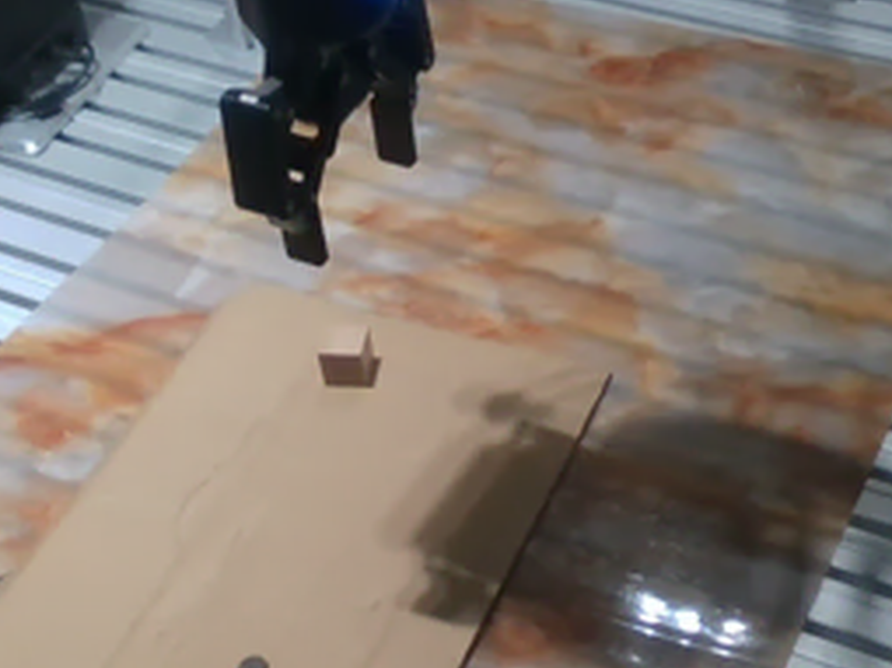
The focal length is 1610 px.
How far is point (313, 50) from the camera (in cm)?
73.8
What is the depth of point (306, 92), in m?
0.744
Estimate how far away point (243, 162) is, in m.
0.744
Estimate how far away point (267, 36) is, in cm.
72.9
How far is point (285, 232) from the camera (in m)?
0.789
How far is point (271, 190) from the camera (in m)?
0.746
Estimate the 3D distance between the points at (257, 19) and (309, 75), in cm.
3.4
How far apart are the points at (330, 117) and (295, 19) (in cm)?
5.4
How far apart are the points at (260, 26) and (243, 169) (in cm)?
6.5
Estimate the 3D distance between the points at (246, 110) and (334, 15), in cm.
5.7
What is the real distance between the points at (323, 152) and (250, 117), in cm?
4.6
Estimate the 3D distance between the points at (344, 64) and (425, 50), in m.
0.075
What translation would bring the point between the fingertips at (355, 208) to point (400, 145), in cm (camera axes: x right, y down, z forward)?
2.2, -3.7, 1.5
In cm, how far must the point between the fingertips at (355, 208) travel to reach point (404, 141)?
4.6
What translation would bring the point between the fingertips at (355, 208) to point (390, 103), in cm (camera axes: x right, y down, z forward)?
1.8, -5.4, -0.1
